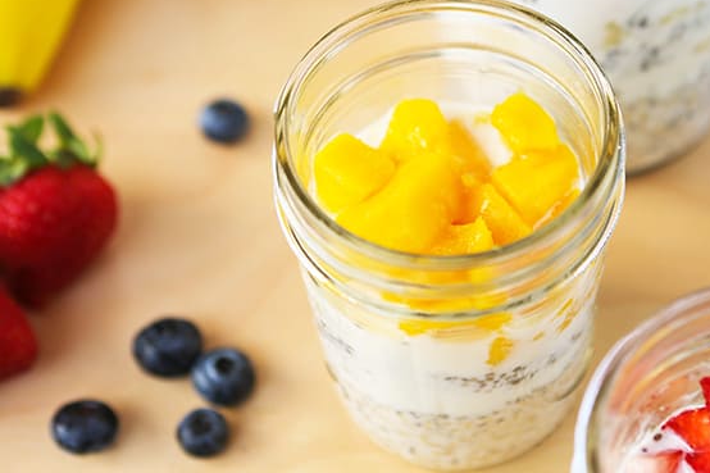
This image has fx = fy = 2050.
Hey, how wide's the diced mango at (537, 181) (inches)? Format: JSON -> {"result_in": 0.7}
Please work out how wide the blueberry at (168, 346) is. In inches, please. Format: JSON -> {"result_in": 0.6}
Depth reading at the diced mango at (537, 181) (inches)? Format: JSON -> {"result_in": 16.8}
